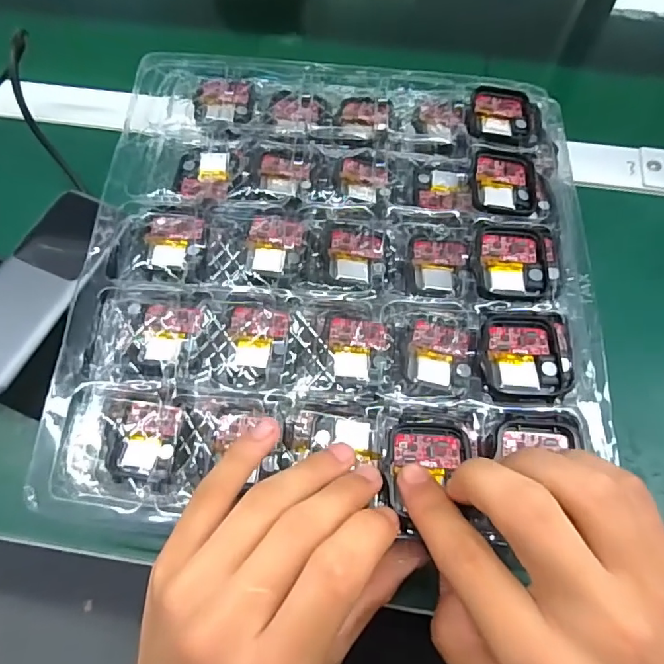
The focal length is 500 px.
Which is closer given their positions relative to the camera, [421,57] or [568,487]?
[568,487]

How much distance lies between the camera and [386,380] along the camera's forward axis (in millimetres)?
250

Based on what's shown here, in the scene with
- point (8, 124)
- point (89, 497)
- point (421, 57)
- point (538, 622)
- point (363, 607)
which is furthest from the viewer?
point (421, 57)

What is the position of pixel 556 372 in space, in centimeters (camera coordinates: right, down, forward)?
(11.0, 2.0, 24.5)

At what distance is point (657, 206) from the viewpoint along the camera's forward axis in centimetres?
37.6

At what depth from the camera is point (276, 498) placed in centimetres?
20.1

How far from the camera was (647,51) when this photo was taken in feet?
2.178

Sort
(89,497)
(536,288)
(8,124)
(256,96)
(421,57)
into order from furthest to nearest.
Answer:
(421,57)
(8,124)
(256,96)
(536,288)
(89,497)

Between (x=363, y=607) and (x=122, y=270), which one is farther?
(x=122, y=270)

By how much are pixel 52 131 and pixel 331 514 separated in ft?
1.071

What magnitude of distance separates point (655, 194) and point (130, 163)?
1.221 ft

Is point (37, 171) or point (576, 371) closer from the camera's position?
point (576, 371)

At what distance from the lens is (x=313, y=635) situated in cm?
16.2

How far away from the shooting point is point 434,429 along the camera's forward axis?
23.5 centimetres

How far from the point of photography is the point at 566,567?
16.2 cm

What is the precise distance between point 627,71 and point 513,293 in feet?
2.043

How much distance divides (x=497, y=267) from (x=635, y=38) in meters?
0.615

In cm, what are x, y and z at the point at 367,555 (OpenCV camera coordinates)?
(1.2, 7.8, 17.6)

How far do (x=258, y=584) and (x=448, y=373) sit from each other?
136 millimetres

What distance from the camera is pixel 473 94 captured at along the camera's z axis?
0.321m

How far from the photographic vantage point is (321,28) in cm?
110.5

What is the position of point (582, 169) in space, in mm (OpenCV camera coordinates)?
(193, -125, 387)

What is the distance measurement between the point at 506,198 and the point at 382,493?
182mm
